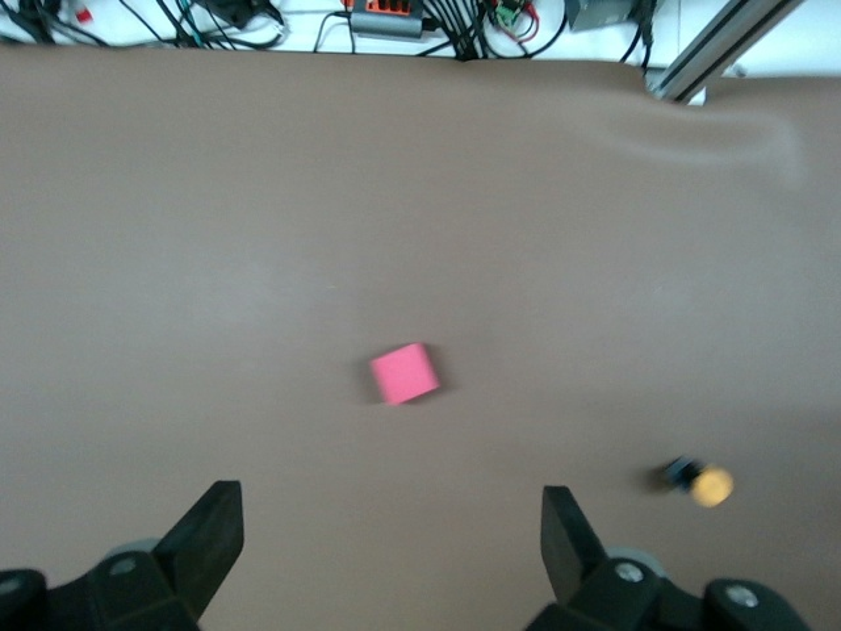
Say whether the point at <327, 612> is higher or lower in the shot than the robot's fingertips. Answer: Lower.
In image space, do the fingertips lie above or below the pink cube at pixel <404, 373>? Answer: Below.
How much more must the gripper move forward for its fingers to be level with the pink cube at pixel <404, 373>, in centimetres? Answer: 44.3 centimetres.
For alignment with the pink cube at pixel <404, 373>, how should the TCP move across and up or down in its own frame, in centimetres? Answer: 1.5 centimetres left, 4.0 centimetres down.
